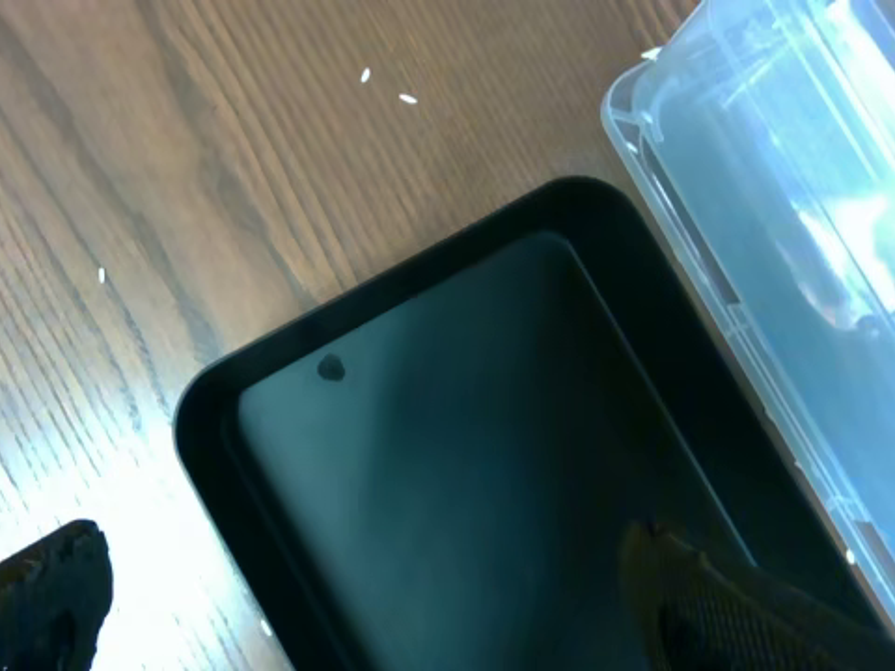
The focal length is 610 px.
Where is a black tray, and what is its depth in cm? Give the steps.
Location: (429, 446)
Opposite edges: (279, 639), (739, 392)
Size in the image = sqrt((739 - 279)^2 + (639 - 392)^2) = 522 px
Real size: about 19.7 cm
Distance = focal length * real size / size in the image = 610 * 19.7 / 522 = 23.0 cm
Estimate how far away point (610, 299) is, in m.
0.259
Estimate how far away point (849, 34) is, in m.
0.278
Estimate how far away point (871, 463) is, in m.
0.261
